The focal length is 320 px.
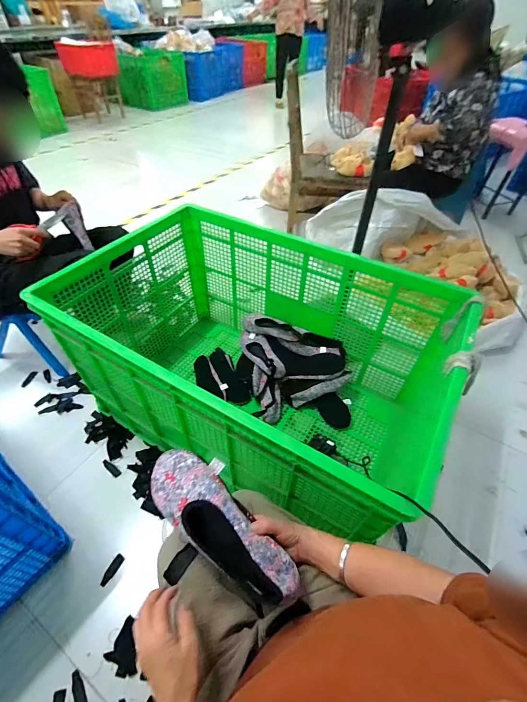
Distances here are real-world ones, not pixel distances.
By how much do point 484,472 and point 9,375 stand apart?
1.853 m

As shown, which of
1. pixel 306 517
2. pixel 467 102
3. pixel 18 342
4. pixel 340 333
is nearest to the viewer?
pixel 306 517

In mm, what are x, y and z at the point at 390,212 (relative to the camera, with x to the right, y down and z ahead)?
(711, -771, 1860)

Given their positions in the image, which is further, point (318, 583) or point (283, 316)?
point (283, 316)

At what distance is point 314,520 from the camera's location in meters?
0.720

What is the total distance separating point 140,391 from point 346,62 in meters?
1.059

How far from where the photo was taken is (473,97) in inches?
65.57

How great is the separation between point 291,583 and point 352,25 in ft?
4.105

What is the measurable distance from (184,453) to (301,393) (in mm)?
749

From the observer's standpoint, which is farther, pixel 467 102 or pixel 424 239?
pixel 424 239

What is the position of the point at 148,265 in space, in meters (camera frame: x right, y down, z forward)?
(-0.418, -0.308, 1.187)

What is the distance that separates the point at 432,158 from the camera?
191.4 centimetres

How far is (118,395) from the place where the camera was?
37.80 inches

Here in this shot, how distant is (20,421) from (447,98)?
8.296ft

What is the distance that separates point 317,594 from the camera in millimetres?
472

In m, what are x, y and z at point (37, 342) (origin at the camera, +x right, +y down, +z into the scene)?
(-0.881, -0.030, 1.254)

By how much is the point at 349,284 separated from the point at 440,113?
1.483m

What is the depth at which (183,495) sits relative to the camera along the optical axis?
461mm

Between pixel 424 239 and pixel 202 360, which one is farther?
pixel 424 239

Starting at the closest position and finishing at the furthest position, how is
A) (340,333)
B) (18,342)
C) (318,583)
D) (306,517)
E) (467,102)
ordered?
(318,583)
(306,517)
(340,333)
(18,342)
(467,102)

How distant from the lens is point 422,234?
2.104 m

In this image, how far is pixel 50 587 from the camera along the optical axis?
811mm

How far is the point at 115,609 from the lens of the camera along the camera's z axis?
0.805m
